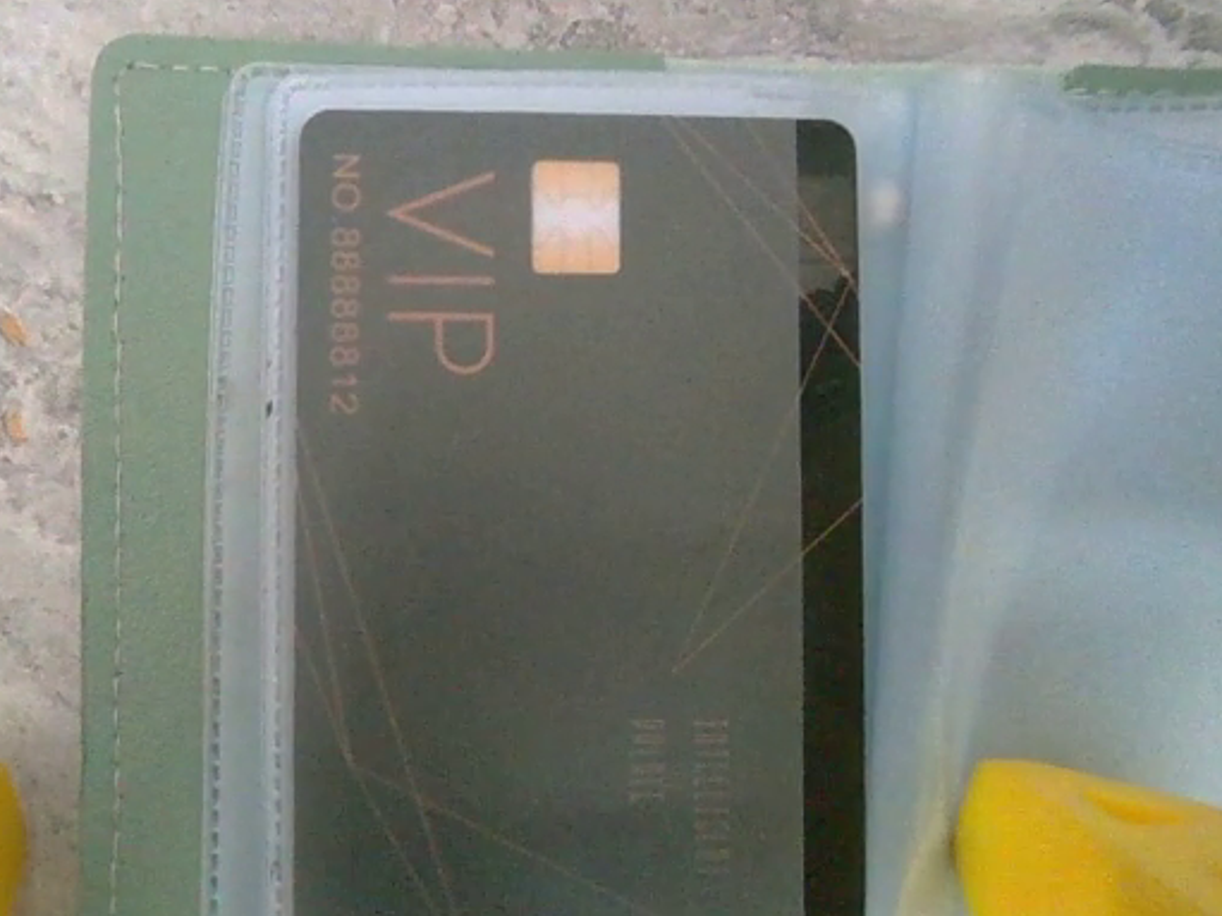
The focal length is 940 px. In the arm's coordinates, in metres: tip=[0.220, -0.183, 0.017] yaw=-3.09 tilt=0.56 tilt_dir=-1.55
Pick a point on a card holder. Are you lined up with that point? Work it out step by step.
Card holder: pixel (156, 608)
Going straight down, the gripper lands at: (486, 816)
Offset right in the picture ≈ -0.034 m
Offset up in the picture ≈ 0.020 m
Picture right, in the arm's axes = (cos(yaw), sin(yaw)) = (cos(-3.09), sin(-3.09)) = (-0.999, -0.052)
Picture up, in the arm's axes = (-sin(yaw), cos(yaw)) = (0.052, -0.999)
Move = offset right × picture right + offset up × picture up = -0.034 × (-0.999, -0.052) + 0.020 × (0.052, -0.999) = (0.035, -0.018) m
Goal = tip + move = (0.220, -0.183) + (0.035, -0.018) = (0.255, -0.201) m
Length of the move = √(0.035² + (-0.018)²) = 0.039 m
Lined up (within 0.02 m)? 0.039 ≥ 0.02, so no
